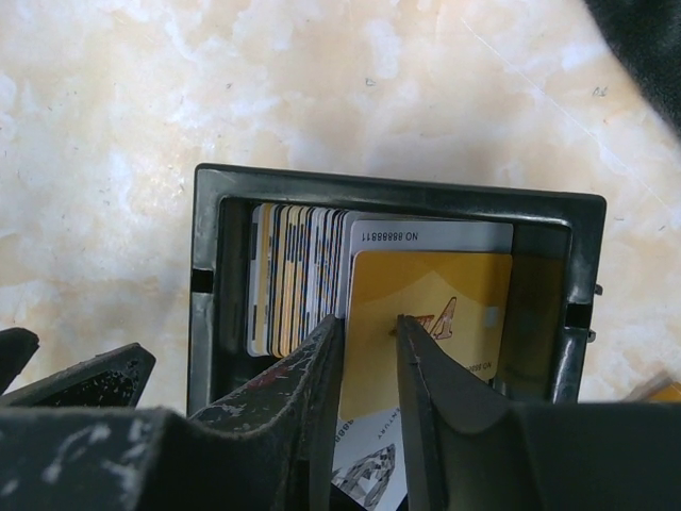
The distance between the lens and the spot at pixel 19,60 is 8.9 inches.
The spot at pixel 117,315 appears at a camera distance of 9.2 inches.
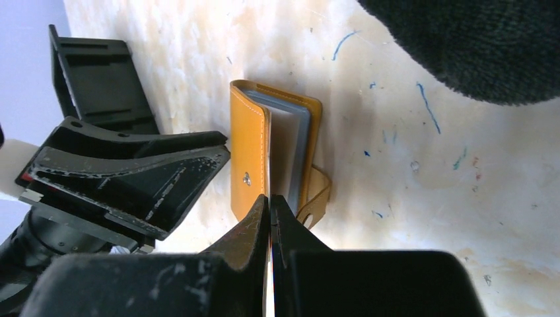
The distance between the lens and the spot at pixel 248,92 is 7.5 inches.
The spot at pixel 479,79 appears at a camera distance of 2.8 inches.
